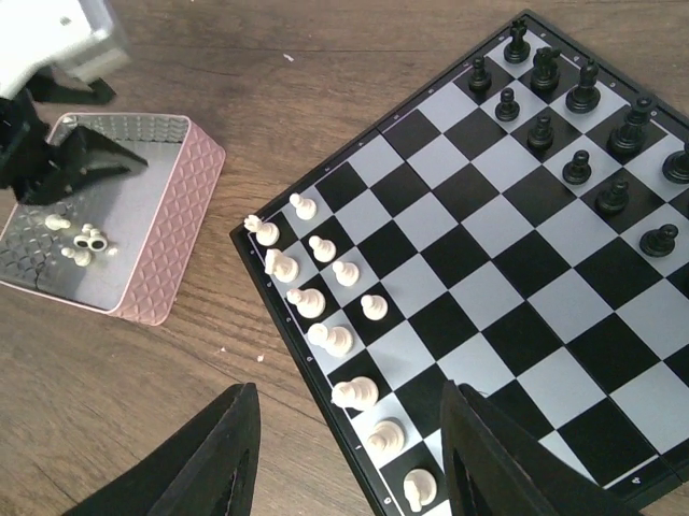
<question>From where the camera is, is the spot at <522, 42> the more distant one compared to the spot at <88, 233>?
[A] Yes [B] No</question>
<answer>B</answer>
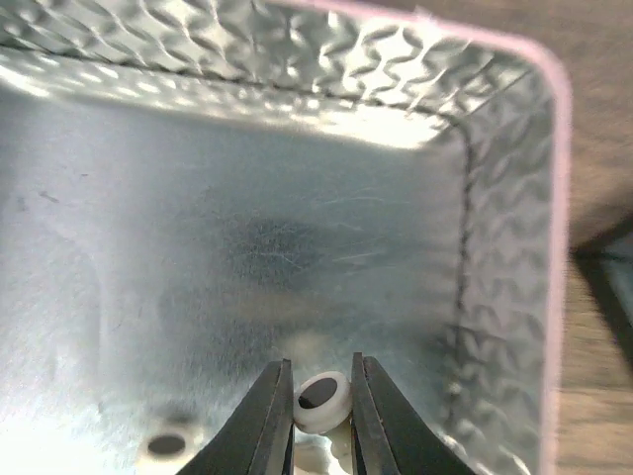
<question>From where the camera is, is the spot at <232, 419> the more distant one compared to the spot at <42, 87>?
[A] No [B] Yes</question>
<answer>A</answer>
